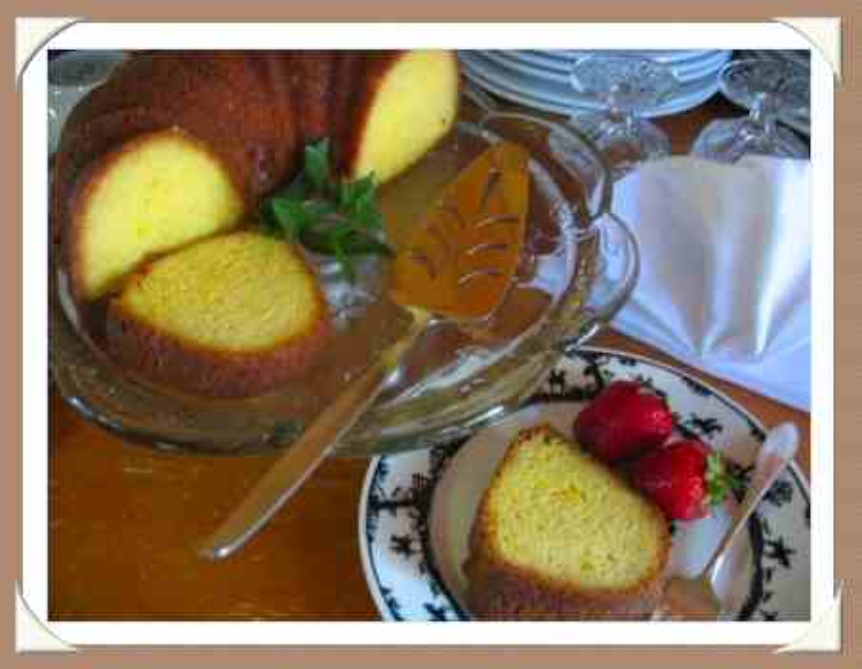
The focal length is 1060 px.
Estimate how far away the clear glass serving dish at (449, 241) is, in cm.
66.4
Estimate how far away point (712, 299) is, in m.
0.79
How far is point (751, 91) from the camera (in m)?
0.94
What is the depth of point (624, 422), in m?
0.66
